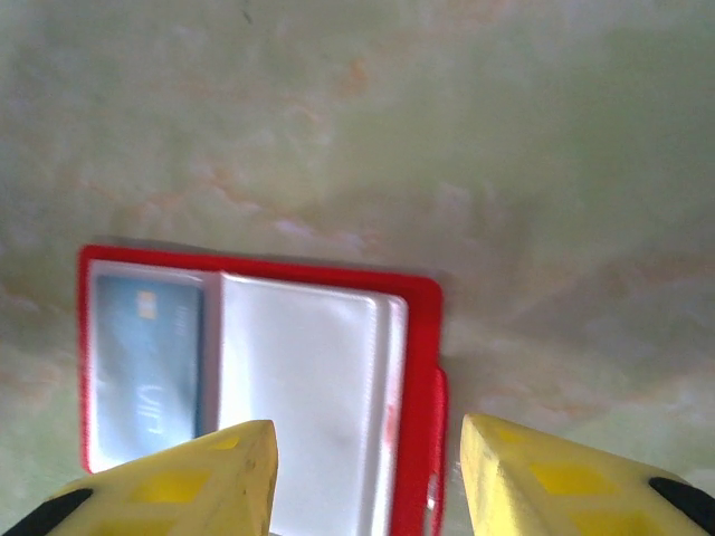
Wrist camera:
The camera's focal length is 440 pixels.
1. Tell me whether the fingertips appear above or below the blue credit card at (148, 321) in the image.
below
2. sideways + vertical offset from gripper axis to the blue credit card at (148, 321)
left: 88 millimeters and down: 21 millimeters
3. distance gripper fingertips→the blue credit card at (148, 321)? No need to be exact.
about 122 millimeters
